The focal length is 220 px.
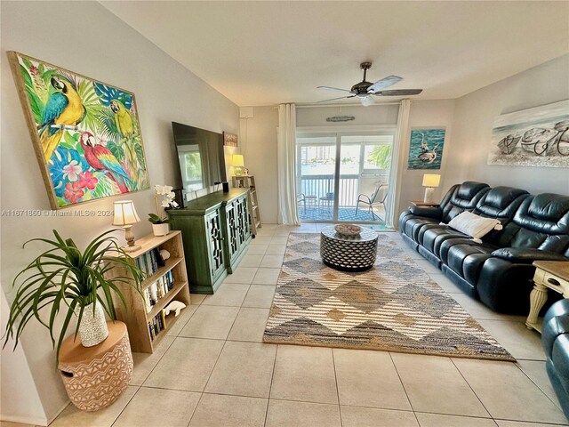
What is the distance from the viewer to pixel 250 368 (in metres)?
1.59

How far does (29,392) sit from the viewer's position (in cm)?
121

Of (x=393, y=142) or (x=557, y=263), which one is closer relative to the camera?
(x=557, y=263)

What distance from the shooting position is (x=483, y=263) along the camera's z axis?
217 centimetres

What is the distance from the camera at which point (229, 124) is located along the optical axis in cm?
411

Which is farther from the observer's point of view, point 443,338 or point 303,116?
point 303,116

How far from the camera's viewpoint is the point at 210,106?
10.8 feet

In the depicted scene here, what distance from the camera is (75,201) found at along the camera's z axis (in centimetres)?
138

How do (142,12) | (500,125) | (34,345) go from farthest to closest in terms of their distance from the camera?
(500,125), (142,12), (34,345)

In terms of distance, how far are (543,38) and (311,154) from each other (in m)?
3.38

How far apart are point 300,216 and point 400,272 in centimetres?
281

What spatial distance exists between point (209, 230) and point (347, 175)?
3515mm

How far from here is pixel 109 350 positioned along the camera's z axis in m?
1.31

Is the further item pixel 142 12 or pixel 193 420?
pixel 142 12

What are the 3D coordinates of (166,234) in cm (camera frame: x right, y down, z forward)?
(-108, 19, 204)

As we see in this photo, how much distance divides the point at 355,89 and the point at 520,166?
246cm

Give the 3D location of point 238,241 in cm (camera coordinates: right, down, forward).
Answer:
(-68, 41, 329)

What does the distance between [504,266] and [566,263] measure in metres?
0.36

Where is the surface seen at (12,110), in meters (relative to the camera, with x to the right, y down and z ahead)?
(-1.35, -0.51, 1.10)

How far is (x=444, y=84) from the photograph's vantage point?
332cm

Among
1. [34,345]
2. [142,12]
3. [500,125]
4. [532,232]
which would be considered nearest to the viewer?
[34,345]

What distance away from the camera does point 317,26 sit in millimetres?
1831

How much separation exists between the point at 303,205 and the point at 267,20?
13.0 ft
